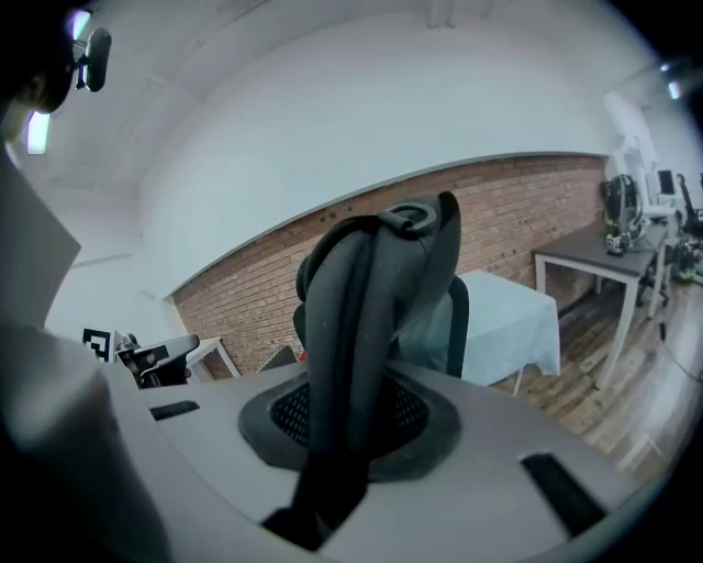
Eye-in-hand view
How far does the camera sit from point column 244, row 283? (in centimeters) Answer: 122.8 centimeters
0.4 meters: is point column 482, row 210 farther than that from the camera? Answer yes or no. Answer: yes
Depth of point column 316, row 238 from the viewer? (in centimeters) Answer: 103.5 centimeters
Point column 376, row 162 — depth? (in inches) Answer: 30.0 inches
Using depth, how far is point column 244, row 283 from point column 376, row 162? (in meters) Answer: 1.287 meters
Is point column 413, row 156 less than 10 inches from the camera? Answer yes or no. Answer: no
